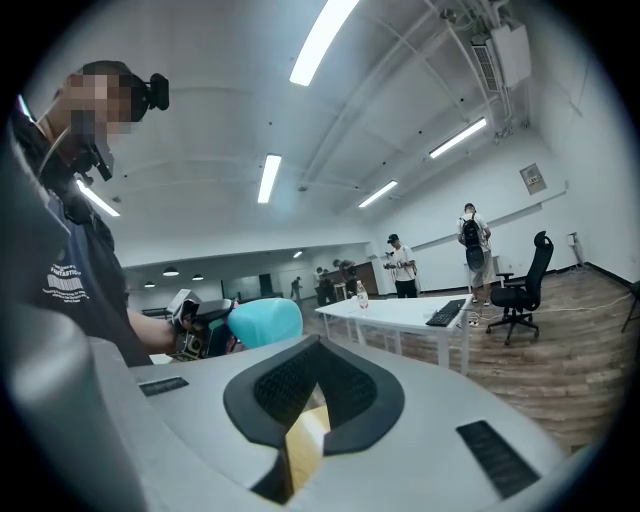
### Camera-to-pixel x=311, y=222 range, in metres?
roughly 5.22 m

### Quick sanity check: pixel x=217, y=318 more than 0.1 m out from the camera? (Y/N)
Y

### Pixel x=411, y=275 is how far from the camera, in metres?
roughly 2.75 m

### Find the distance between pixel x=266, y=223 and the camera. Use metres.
roughly 4.49 m

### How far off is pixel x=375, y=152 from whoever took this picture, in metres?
roughly 3.27 m

